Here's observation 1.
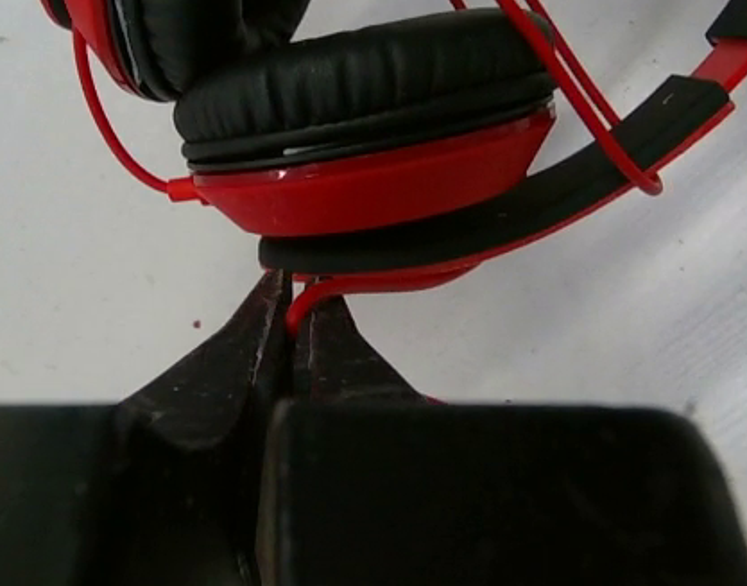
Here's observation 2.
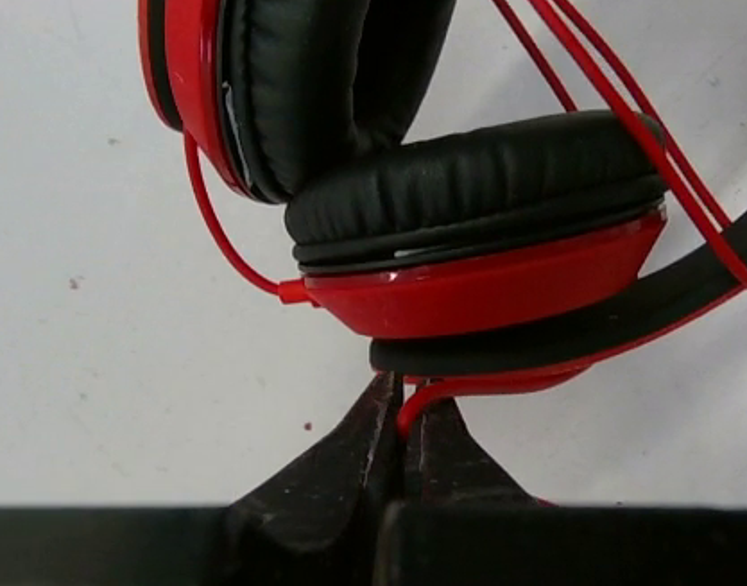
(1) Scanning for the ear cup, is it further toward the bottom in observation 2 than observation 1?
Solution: yes
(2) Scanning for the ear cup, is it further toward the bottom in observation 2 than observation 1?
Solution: yes
